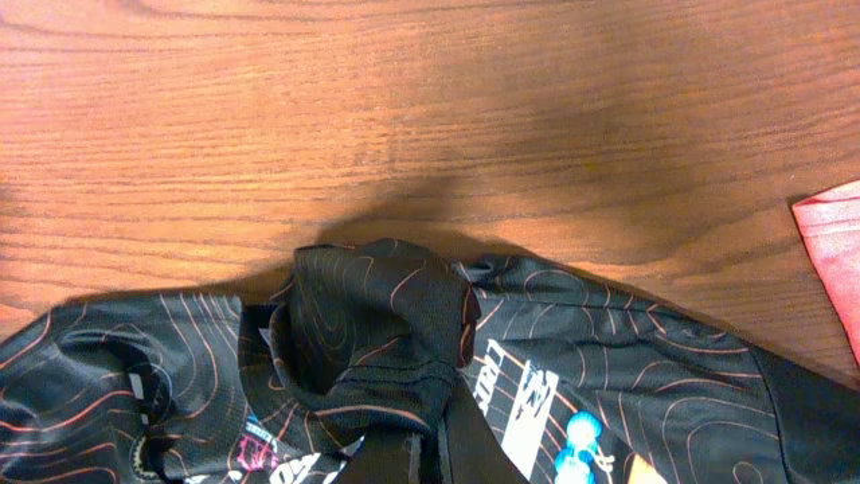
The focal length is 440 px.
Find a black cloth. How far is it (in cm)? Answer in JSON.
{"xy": [178, 387], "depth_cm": 28.0}
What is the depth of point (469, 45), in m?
0.295
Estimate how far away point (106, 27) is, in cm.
33.0
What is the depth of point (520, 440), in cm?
25.6
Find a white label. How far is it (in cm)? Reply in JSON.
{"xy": [535, 391], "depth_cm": 25.9}
